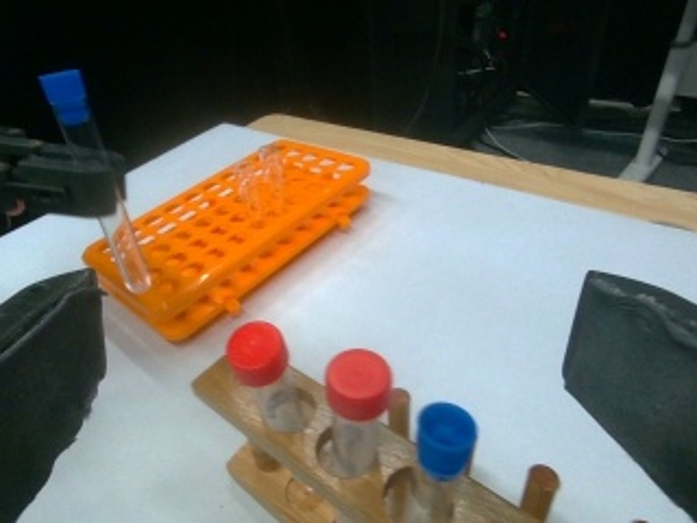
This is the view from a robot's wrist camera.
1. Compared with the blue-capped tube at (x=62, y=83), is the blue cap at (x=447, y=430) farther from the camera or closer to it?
Closer
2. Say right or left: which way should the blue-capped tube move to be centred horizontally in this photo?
Right
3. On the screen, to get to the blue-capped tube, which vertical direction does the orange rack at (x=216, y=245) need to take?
Up
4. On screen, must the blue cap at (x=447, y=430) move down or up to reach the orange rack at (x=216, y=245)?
Up
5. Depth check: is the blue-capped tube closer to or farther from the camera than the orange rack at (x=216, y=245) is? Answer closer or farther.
Closer
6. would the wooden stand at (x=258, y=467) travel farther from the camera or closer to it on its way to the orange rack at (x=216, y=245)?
Farther
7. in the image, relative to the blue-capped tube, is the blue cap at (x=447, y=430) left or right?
Right
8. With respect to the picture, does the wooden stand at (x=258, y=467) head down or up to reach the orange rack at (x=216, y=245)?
Up
